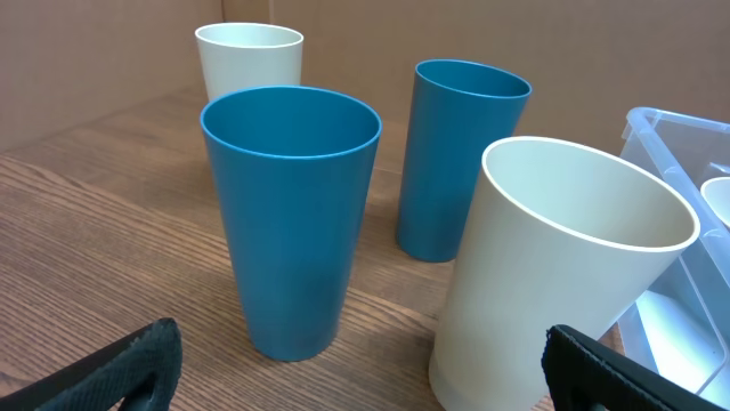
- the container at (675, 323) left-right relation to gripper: right
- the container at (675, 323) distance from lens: 0.321 metres
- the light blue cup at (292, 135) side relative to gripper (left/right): left
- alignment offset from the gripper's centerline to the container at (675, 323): right by 0.272 metres / down by 0.161 metres
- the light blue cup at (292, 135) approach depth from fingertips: 0.163 metres
